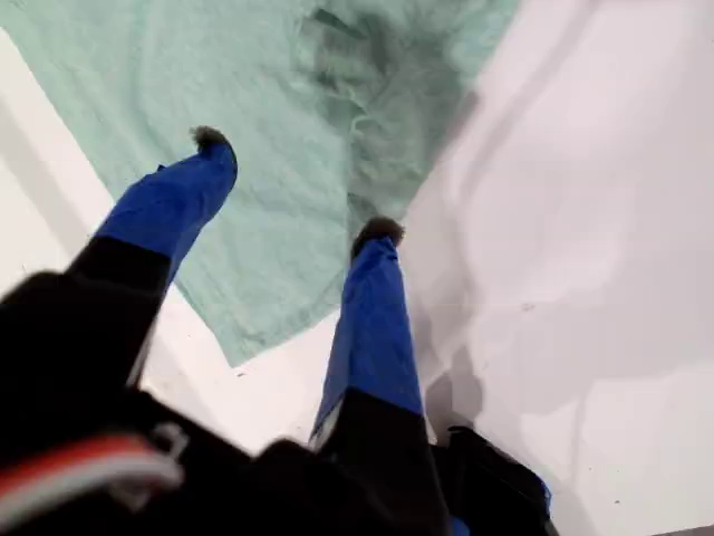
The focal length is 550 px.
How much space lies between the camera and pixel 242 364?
38.3cm

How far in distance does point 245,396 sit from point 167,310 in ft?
0.269

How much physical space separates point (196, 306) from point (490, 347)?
197 millimetres

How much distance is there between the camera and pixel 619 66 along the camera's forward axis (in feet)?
0.741

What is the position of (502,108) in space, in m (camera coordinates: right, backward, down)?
(0.069, -0.256, -0.074)

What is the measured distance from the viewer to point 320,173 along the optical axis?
31.4 centimetres

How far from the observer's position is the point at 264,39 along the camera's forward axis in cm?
28.4

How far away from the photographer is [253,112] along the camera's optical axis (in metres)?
0.310

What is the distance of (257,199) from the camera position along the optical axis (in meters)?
0.332

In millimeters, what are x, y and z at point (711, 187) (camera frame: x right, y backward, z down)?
(146, -226, -33)

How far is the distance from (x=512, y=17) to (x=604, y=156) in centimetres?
7.2

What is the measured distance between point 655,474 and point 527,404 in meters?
0.071

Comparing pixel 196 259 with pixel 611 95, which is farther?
pixel 196 259

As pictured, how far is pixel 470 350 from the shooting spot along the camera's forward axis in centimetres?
30.9

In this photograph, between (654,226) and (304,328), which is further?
(304,328)

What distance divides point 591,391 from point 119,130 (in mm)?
308

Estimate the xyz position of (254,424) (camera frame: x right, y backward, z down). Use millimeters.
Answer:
(-72, -400, 114)

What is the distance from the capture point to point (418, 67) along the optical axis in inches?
10.16

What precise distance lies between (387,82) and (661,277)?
155 mm

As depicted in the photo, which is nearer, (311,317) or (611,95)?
(611,95)

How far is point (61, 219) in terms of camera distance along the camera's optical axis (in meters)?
0.376
